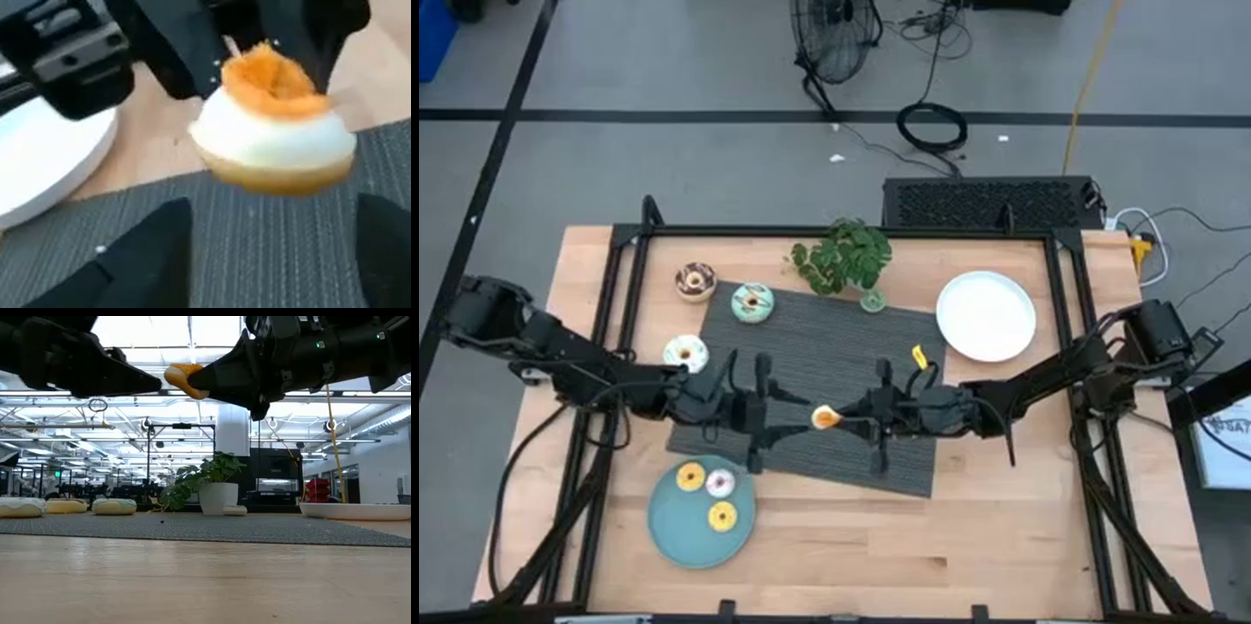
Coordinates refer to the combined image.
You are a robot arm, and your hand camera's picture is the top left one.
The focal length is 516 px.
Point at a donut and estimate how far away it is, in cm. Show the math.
Pixel: (273, 139)
Edge pixels: (220, 77), (316, 188)
Apparent size = sqrt((316 - 220)^2 + (188 - 77)^2) = 147 px
True size: about 3.2 cm
Depth = focal length * true size / apparent size = 516 * 3.2 / 147 = 11.2 cm
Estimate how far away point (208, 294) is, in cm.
29.8
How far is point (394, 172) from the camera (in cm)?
31.8
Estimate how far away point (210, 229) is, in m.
0.34
